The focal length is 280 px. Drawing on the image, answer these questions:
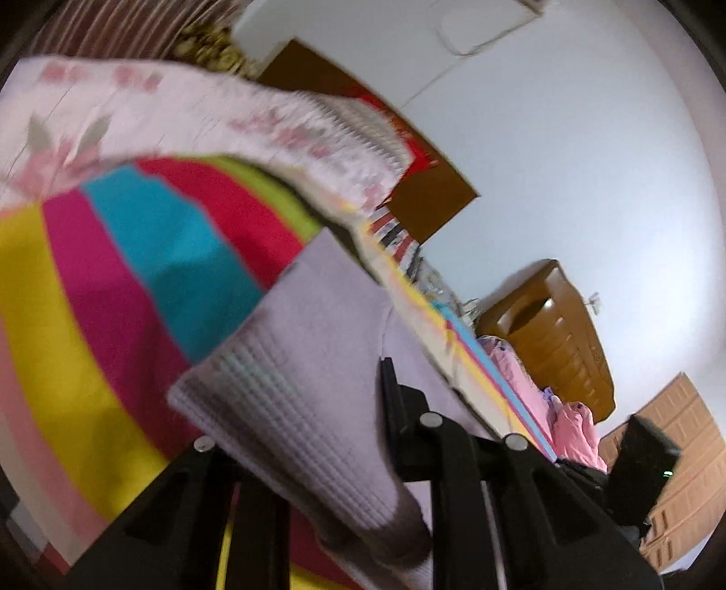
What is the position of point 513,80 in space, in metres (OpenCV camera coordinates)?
(0.866, -1.242, 1.046)

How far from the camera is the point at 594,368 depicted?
154.7 cm

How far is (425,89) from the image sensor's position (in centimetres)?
119.6

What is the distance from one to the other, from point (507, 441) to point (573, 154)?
185.5cm

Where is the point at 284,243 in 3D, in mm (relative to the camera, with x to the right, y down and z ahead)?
(-58, -41, 202)

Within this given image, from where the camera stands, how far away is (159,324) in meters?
0.11

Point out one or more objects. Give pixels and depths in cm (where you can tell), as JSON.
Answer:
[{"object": "striped sheet", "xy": [114, 272]}, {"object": "pink floral quilt", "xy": [182, 114], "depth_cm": 30.5}, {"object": "wooden cabinet", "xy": [554, 336], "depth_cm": 147.0}]

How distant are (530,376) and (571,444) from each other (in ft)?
2.05

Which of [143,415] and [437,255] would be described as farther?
[437,255]

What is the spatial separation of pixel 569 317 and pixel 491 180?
1000mm

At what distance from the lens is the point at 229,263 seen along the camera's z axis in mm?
156

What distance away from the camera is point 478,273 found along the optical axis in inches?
62.30

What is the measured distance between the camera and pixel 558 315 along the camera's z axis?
1439mm

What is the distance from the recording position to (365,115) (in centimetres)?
104.7

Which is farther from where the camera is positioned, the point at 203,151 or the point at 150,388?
the point at 203,151

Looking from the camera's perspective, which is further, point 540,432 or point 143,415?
point 540,432

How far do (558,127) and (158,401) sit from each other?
190.5 cm

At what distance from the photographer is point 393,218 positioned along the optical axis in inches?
57.87
